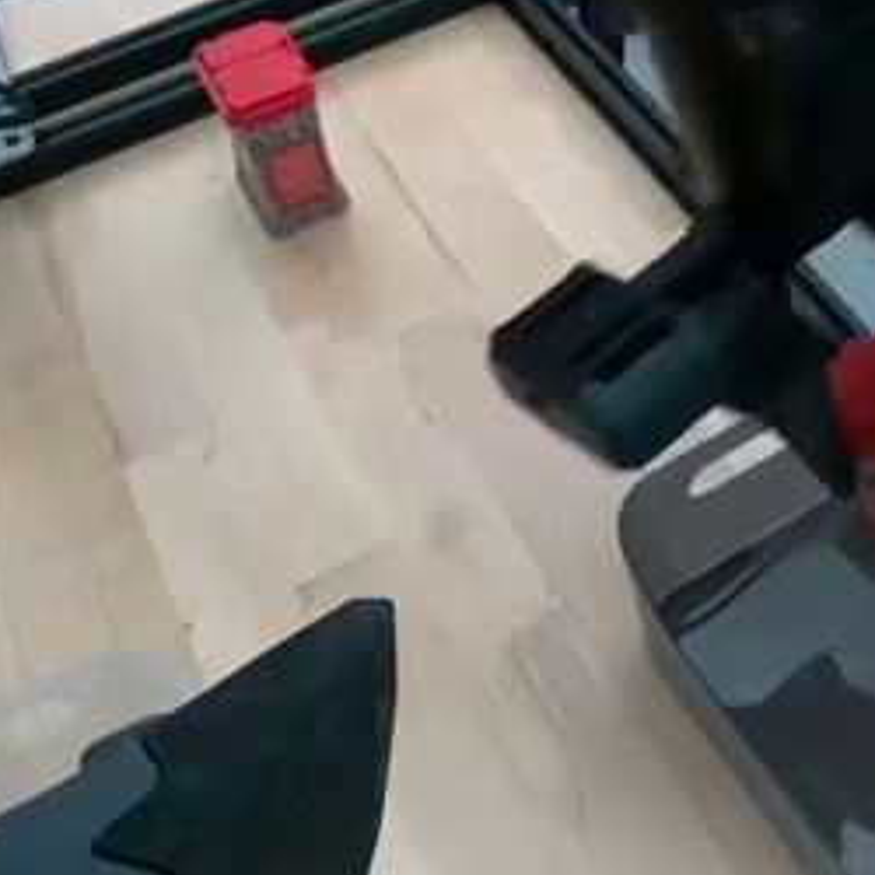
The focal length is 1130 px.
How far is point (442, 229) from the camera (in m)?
0.582
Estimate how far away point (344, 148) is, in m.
0.624
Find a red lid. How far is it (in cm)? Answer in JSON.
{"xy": [253, 75], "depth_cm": 53.5}
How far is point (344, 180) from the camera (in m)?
0.610
